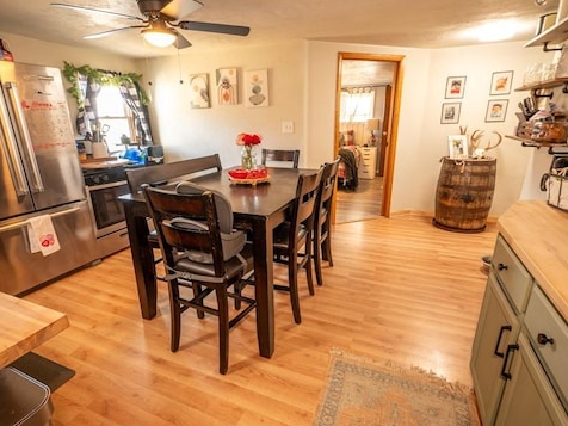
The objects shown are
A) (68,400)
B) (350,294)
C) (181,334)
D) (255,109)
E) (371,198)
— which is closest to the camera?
(68,400)

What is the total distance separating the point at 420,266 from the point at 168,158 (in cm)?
356

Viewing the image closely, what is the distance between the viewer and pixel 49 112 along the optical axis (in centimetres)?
246

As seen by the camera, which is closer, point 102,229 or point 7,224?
point 7,224

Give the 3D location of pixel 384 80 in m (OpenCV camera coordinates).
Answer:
(2.17, -2.86, 6.63)

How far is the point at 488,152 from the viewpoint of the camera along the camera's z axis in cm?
379

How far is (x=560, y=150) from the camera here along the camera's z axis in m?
2.06

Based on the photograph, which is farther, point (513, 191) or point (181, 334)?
point (513, 191)

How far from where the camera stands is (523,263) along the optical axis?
1052mm

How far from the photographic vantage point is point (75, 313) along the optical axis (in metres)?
2.19

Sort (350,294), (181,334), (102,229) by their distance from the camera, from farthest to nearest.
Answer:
(102,229)
(350,294)
(181,334)

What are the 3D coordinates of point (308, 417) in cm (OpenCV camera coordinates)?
(11, 96, 141)

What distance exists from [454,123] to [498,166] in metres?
0.75

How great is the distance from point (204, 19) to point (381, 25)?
1.58 metres

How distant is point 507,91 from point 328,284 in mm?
3169

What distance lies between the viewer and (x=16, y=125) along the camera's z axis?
2.25m

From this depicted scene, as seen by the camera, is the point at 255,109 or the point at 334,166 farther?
the point at 255,109

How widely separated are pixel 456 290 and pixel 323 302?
3.59 ft

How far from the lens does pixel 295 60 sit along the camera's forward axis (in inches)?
132

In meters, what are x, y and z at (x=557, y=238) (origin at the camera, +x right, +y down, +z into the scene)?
(1.02, 0.09, 1.14)

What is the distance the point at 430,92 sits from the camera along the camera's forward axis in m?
3.92

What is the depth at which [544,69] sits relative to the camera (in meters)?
2.17

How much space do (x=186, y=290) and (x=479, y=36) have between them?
3.84 meters
